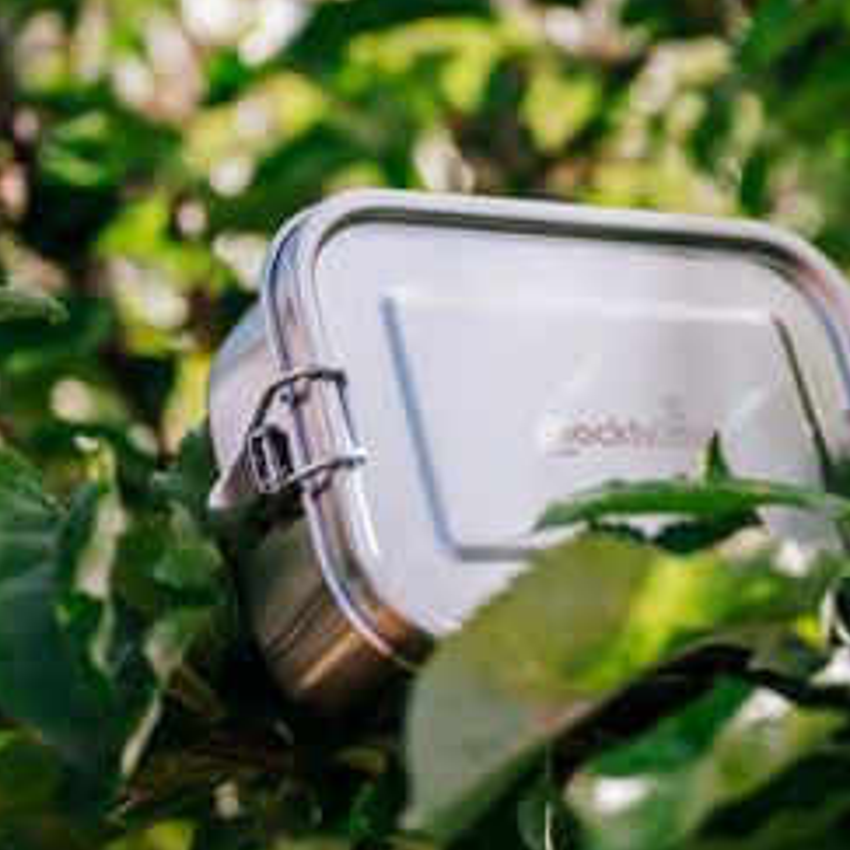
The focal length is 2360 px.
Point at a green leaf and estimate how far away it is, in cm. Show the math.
Position in the image: (585, 659)
Edges: (407, 750), (802, 547)
Apparent size = √((802 - 407)² + (750 - 547)²) = 444 px
Actual size ≈ 9.0 cm
Depth = focal length · actual size / apparent size = 2360 · 9.0 / 444 = 47.8 cm
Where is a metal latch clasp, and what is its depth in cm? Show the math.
Position in the image: (278, 452)
Edges: (215, 515), (344, 372)
Apparent size = √((344 - 215)² + (515 - 372)²) = 193 px
Actual size ≈ 4.7 cm
Depth = focal length · actual size / apparent size = 2360 · 4.7 / 193 = 57.5 cm
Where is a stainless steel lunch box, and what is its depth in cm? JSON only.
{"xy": [508, 404], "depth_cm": 58.7}
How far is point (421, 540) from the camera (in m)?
0.551
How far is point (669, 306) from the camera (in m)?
0.635
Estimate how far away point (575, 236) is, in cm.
63.4
